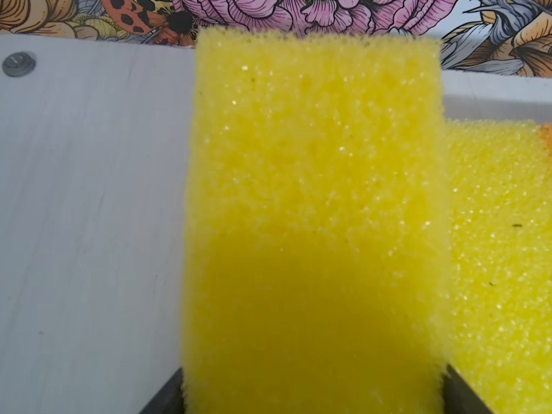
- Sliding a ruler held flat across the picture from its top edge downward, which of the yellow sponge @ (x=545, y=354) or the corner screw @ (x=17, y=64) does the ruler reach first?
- The corner screw.
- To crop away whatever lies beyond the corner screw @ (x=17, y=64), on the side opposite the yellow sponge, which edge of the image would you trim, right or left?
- Left.
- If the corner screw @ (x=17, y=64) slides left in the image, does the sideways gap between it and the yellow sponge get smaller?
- No.
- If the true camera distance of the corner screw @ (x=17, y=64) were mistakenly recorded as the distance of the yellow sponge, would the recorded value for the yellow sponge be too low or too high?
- Too high.
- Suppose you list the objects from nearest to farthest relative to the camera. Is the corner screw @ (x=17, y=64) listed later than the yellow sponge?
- Yes.
